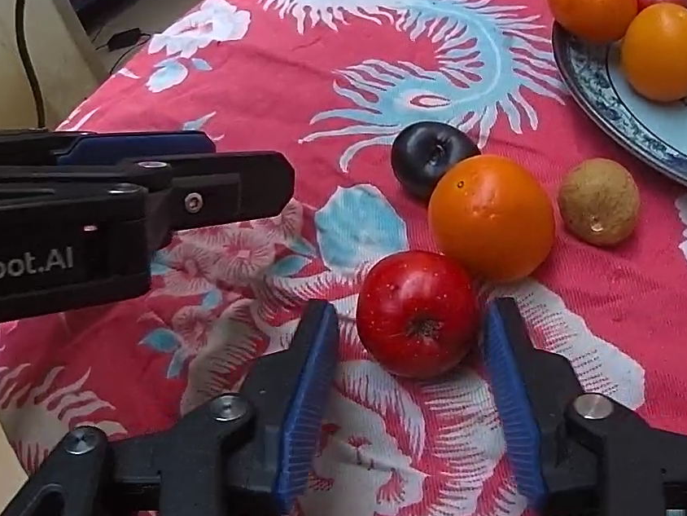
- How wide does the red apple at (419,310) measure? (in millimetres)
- 28 millimetres
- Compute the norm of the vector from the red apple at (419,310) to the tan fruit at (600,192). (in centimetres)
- 5.8 centimetres
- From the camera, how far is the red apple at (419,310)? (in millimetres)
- 107 millimetres
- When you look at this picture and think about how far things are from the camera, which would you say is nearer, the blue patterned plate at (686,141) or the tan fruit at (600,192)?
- The tan fruit
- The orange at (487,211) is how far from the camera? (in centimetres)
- 11.9 centimetres
